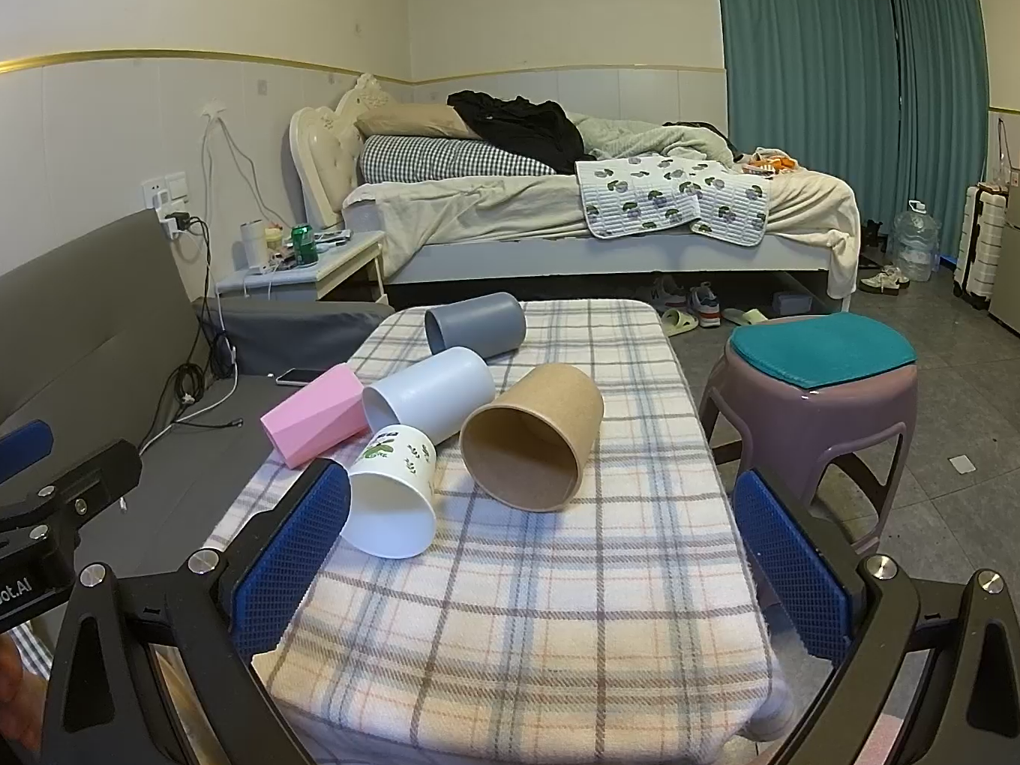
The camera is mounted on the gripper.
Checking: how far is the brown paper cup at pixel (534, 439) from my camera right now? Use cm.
Approx. 38.1 centimeters

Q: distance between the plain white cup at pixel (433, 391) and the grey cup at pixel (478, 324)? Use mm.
Approx. 146 millimeters

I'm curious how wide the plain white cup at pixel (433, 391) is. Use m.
Approx. 0.068 meters

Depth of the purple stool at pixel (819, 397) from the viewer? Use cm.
Approx. 49.3 centimeters

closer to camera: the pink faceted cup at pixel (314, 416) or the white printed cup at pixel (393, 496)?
The white printed cup

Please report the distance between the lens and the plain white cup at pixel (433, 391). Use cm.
Approx. 36.4 centimeters

